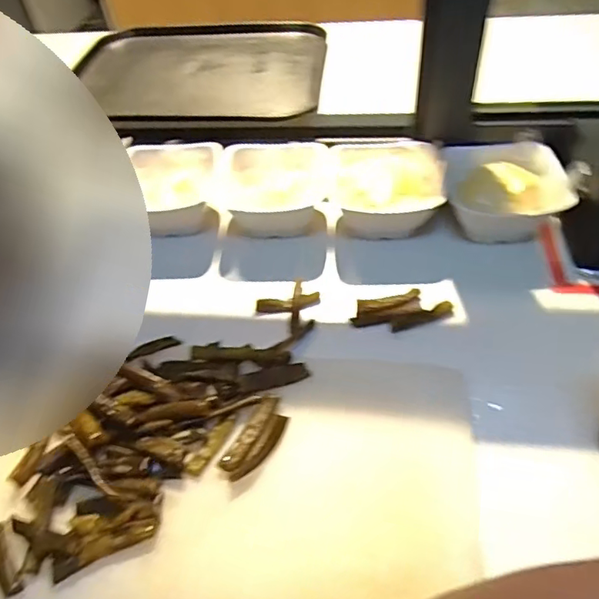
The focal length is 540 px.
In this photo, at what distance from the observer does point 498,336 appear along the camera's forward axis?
2.043 ft

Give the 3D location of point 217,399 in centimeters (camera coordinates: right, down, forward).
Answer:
(-8.4, 10.2, 55.3)

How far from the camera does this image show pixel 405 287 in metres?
0.68

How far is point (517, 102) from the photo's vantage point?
2.351ft

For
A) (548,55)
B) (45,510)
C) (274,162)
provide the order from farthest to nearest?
(274,162), (548,55), (45,510)

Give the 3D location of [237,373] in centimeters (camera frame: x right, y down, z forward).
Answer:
(-6.6, 7.8, 57.4)

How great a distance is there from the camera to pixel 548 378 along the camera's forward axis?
0.59m

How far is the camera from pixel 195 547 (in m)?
0.47

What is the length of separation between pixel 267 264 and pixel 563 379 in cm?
38.5

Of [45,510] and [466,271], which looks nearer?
[45,510]

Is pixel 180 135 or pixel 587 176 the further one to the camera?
pixel 180 135

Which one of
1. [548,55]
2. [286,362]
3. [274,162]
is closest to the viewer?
[286,362]

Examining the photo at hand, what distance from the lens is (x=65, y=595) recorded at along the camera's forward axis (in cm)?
45.2

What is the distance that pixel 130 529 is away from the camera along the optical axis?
1.558 ft

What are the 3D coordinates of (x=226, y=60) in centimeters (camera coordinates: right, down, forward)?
(-12.6, -41.4, 93.6)

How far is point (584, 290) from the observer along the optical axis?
66.2 centimetres

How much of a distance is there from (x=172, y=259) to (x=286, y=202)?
0.576 ft

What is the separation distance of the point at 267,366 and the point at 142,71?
618 mm

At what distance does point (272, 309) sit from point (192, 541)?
28.5 cm

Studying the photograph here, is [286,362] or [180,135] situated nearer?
[286,362]

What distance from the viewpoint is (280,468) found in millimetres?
514

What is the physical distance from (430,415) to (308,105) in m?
0.53

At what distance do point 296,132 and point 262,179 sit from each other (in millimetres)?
125
